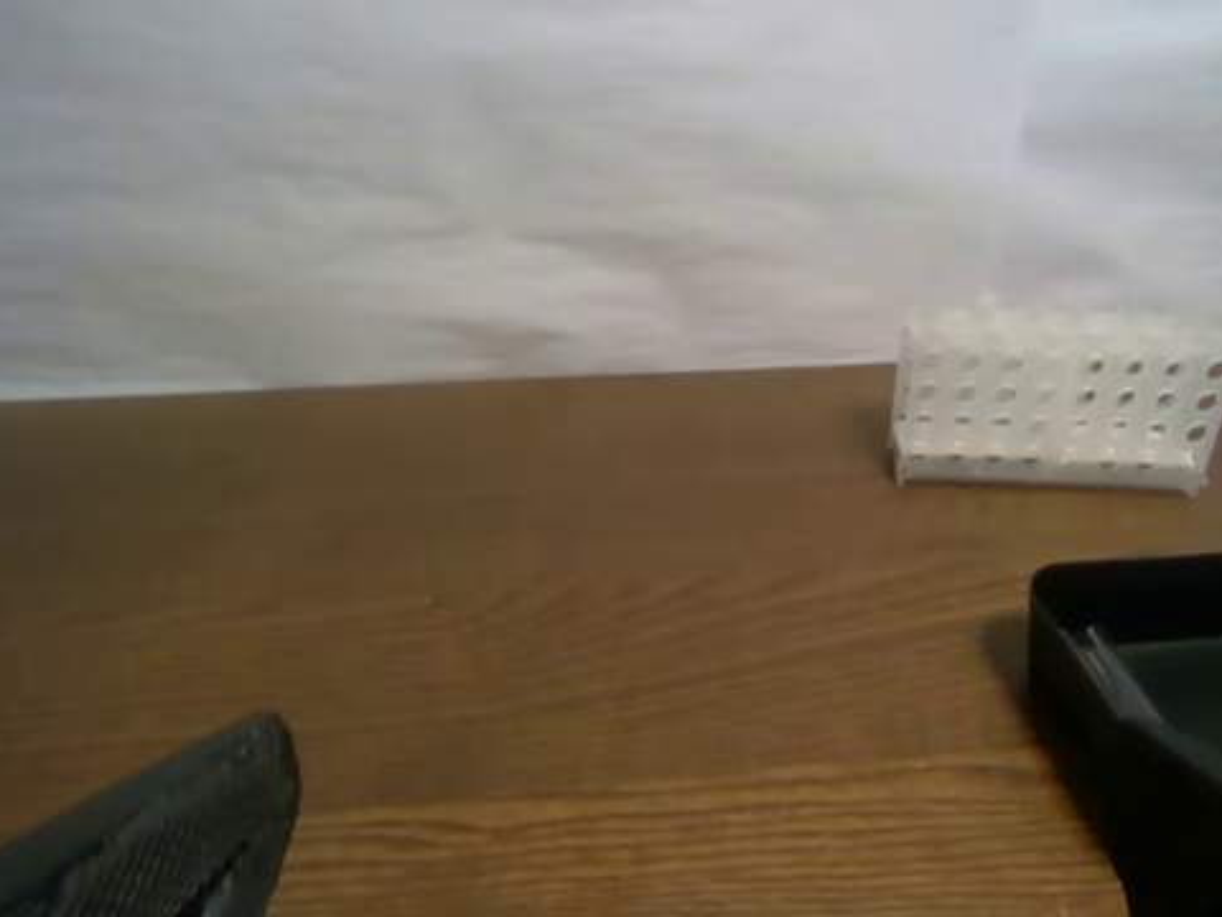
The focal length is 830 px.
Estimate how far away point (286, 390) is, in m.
0.614
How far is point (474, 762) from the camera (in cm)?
31.5
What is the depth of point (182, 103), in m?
0.520
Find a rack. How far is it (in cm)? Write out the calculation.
Pixel: (1065, 403)
Edges: (1066, 486), (1072, 315)
Apparent span = sqrt((1072 - 1066)**2 + (486 - 315)**2) = 171 px
Actual span ~ 10.1 cm
Distance from the camera = focal length * actual span / apparent span = 830 * 10.1 / 171 = 49.0 cm
